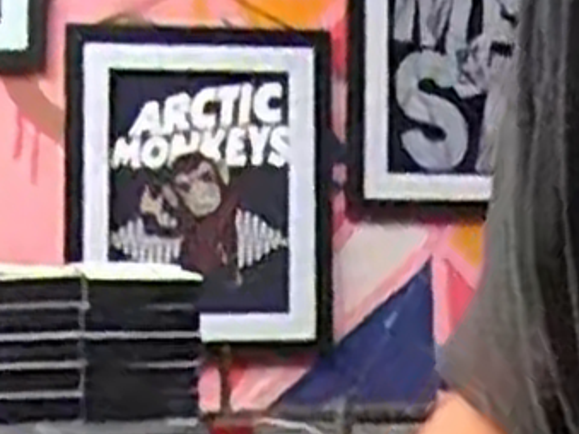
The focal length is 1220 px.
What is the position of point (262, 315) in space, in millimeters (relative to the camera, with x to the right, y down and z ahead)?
(-45, 161, 2016)

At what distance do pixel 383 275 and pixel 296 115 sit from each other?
11.97 inches

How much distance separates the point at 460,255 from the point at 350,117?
0.292 metres

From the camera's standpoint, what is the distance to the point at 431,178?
2084mm

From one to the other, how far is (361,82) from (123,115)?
1.323ft

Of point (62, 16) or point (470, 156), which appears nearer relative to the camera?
point (62, 16)

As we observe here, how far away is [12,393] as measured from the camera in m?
1.138

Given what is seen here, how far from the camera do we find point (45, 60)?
188.4 cm

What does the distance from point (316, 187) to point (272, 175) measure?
7.8 cm

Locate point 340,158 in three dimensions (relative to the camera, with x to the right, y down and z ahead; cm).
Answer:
(8.6, -9.9, 205.5)

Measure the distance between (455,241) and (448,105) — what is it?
0.759 ft

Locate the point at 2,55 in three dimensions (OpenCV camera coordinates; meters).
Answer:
(-0.445, -0.250, 1.867)

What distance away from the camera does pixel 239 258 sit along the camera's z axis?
2.011 meters

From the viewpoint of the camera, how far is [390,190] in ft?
6.765

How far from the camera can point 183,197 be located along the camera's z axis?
1991 mm

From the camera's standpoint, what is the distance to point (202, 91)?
1.977m

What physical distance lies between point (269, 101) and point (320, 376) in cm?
46.3

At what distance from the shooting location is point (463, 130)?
2095mm

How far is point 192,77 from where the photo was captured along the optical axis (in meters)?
1.972
